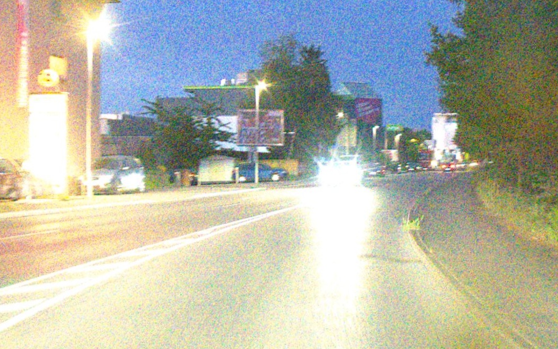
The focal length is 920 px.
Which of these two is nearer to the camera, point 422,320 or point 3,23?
point 422,320

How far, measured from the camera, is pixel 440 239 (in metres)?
16.0

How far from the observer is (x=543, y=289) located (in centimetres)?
998

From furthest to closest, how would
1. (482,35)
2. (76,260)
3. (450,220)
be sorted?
(482,35), (450,220), (76,260)

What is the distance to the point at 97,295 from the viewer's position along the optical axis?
388 inches

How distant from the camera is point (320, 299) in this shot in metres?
9.90

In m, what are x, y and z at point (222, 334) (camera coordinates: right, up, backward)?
(-0.49, -1.31, -7.95)

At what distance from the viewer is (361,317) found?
8.83 metres

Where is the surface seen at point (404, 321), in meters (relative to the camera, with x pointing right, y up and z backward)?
(1.16, -1.30, -8.66)

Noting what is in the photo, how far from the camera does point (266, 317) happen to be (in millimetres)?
8759

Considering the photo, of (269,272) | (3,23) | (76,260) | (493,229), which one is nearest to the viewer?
(269,272)

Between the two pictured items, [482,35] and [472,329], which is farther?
[482,35]

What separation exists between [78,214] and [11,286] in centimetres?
1431

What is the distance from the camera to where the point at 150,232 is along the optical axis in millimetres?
18338

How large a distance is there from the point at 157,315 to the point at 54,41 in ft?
127

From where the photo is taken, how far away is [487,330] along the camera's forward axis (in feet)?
27.3

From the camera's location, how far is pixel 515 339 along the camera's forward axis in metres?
7.62

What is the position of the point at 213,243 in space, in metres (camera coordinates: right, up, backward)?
(-1.14, -1.14, -15.98)

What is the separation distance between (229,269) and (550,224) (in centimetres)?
524

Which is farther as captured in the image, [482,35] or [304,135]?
[304,135]

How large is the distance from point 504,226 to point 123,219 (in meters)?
9.19

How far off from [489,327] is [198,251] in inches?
274

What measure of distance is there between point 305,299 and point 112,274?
2978mm
